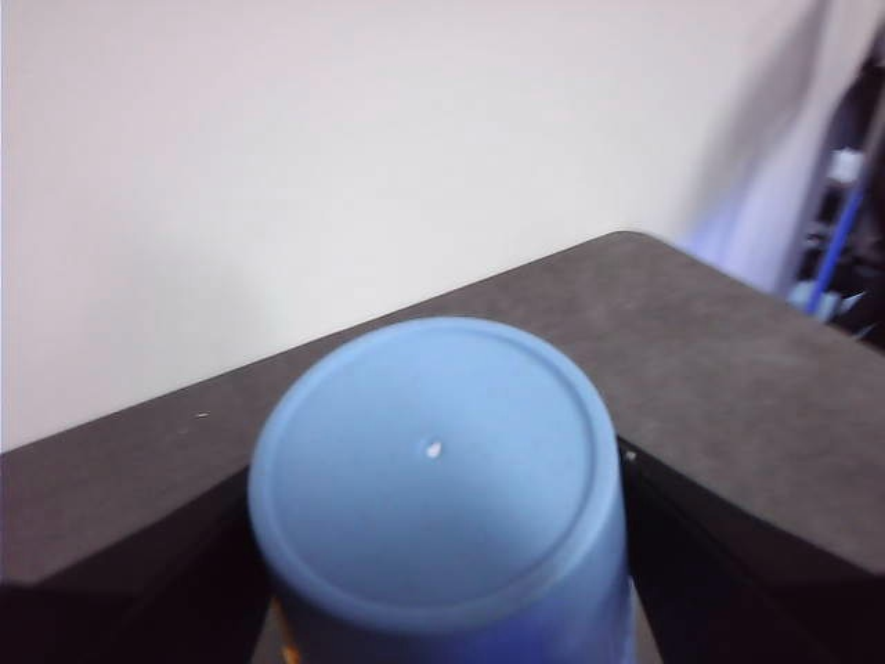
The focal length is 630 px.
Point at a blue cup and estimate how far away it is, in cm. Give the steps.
Location: (437, 505)
Edges: (249, 491), (620, 491)
Size in the image = 620 - 249 = 371 px
Physical size ≈ 5.5 cm
Distance = focal length · physical size / size in the image = 630 · 5.5 / 371 = 9.3 cm
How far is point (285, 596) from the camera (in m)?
0.09
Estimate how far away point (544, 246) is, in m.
0.95
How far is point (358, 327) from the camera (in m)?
0.83
